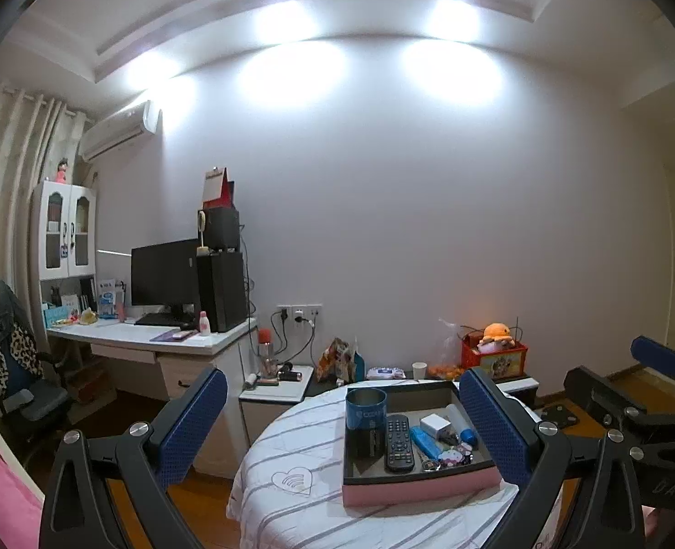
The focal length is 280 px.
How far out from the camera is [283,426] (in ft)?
1.621

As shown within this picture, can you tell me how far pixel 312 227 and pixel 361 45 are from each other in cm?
126.5

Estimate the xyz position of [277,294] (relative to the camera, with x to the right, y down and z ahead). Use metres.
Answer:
(-0.322, 0.103, 1.476)

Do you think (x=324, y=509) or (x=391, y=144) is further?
(x=391, y=144)

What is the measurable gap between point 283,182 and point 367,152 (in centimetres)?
47.3

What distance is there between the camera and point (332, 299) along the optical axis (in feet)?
4.753

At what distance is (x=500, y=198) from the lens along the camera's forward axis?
4.401ft

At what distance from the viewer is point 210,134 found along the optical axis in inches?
57.77

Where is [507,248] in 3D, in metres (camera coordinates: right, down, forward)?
(0.936, -0.151, 1.351)

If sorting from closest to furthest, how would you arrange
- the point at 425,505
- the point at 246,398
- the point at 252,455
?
the point at 425,505
the point at 252,455
the point at 246,398

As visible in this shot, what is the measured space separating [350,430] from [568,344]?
177.4 centimetres

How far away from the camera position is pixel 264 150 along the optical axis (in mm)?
1440

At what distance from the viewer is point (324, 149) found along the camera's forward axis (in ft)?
4.629

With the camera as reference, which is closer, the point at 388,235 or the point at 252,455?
the point at 252,455

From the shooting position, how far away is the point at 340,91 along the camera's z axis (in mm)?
1388

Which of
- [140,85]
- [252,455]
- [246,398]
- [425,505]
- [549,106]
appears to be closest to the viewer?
[425,505]

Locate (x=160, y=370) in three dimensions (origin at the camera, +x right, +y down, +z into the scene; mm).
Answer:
(-1250, 659, 1617)

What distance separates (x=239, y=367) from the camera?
3.913 feet

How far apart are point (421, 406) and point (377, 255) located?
0.961 meters

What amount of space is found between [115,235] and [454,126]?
2.351m

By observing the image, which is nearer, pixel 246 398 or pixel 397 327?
pixel 246 398

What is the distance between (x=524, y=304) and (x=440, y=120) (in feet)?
3.776

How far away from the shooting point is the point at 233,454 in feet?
3.269
